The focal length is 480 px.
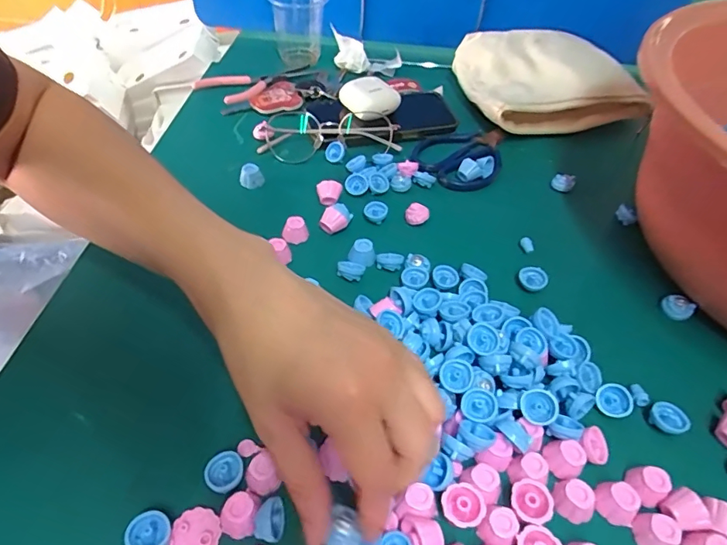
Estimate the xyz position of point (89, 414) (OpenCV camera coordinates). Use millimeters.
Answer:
(-153, 80, 265)

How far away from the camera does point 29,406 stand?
262 millimetres

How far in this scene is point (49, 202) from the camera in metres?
0.29

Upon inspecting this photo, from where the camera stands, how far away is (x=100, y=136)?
27.4 centimetres

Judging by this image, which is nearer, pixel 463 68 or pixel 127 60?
pixel 463 68

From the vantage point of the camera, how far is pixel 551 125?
0.48m

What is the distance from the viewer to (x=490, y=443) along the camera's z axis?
0.24 meters

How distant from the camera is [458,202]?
419 mm

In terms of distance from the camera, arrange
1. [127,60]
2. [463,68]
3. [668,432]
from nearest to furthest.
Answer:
[668,432]
[463,68]
[127,60]

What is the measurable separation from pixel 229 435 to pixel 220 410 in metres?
0.02

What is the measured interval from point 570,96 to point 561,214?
0.422 feet

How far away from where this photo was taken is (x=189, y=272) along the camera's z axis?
0.23m

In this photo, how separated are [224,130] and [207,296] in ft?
0.98

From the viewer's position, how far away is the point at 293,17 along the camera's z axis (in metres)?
0.57

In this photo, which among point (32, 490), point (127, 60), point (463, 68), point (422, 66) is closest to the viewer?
point (32, 490)

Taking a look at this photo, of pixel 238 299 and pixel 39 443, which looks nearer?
pixel 238 299

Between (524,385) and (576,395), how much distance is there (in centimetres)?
3.0

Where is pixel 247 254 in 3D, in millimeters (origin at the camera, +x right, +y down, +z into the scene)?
(-56, -9, 229)

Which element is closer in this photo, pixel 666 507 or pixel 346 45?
pixel 666 507

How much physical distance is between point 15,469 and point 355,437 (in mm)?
189

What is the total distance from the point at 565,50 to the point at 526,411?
0.41 m

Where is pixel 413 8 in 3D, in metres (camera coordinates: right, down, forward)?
(0.064, -0.339, 0.613)

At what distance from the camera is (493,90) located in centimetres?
48.5
